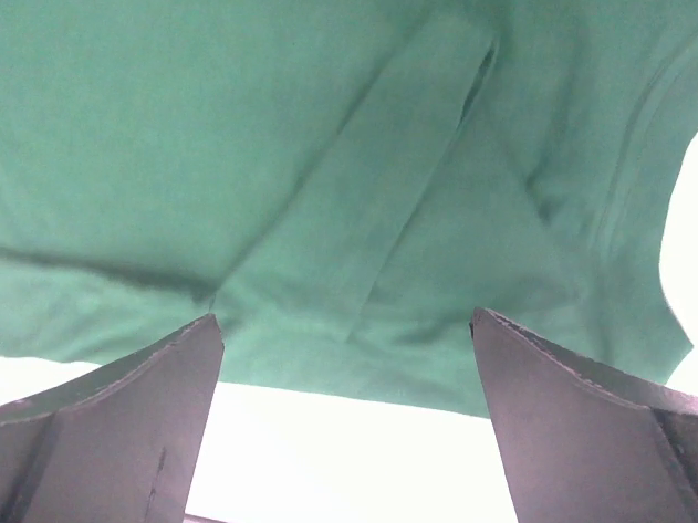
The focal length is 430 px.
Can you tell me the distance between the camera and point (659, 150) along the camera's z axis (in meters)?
0.202

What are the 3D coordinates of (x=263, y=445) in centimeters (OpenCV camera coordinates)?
(-7.2, 15.6, 35.9)

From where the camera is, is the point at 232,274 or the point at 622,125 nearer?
the point at 622,125

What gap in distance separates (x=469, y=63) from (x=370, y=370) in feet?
0.636

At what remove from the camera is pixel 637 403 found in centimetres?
6.8

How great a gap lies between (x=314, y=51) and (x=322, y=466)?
30.7 cm

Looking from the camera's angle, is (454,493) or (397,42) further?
(454,493)

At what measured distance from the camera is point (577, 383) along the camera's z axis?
8.2 centimetres

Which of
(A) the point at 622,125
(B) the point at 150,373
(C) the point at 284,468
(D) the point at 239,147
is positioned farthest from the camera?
(C) the point at 284,468

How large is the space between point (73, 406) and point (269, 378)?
0.251m

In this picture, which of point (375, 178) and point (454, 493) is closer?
point (375, 178)

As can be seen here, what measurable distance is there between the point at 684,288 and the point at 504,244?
0.095 m

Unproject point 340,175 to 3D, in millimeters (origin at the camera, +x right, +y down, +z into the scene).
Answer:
(-5, -50, 251)

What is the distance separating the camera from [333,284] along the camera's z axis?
0.273m

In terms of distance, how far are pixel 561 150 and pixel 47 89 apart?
12.96 inches

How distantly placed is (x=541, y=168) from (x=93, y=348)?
381 millimetres

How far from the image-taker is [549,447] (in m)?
0.092

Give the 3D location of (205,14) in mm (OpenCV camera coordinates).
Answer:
(-82, -140, 243)

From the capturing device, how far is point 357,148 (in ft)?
0.798

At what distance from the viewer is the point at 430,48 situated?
0.709 feet

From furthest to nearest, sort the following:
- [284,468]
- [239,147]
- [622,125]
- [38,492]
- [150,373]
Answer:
[284,468], [239,147], [622,125], [150,373], [38,492]

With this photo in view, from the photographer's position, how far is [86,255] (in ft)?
1.099

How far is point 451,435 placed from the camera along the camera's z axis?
0.312 meters
